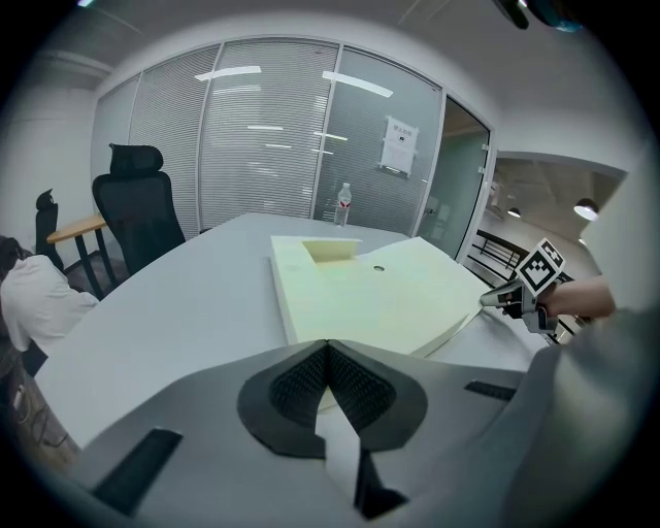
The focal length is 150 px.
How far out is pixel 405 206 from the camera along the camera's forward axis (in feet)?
4.573

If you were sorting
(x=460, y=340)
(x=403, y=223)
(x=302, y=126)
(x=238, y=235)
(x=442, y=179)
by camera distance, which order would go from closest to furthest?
(x=460, y=340)
(x=238, y=235)
(x=302, y=126)
(x=403, y=223)
(x=442, y=179)

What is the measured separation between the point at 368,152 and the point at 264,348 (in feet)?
4.953

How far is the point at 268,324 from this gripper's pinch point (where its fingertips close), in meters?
0.124

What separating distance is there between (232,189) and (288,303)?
144.4 cm

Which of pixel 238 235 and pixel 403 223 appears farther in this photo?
pixel 403 223

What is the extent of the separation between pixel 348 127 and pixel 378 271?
133.2cm

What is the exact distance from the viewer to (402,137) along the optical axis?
1087 mm

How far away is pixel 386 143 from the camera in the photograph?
111.0cm

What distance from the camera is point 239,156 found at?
103.0cm

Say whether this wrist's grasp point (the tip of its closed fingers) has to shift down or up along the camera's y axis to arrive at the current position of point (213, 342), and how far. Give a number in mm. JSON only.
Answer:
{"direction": "down", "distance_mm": 38}

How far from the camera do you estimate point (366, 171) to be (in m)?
1.216

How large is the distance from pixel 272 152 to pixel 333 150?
498 mm

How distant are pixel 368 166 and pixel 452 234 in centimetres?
153.2

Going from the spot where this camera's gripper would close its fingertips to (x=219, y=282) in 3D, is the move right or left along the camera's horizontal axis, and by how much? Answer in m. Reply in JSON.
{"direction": "left", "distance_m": 0.206}

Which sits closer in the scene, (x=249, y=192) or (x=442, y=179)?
(x=249, y=192)

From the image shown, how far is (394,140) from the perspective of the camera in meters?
1.099

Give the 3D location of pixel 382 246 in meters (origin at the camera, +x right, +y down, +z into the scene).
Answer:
(0.220, -0.076, 0.612)

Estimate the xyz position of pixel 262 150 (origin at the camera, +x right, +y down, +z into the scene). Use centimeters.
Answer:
(-53.6, -94.3, 103.8)

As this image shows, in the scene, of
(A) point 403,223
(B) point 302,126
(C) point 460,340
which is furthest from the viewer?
(A) point 403,223

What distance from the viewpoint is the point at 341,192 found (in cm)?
74.8

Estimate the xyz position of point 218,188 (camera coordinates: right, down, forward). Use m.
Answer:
(-0.967, -0.681, 1.114)

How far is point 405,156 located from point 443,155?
88.6 centimetres

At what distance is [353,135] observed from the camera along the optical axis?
41.84 inches

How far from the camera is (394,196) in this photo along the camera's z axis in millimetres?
1339

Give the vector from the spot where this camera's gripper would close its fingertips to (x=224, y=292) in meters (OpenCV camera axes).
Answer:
(-0.180, -0.009, 0.118)

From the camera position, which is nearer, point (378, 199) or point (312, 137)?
point (312, 137)
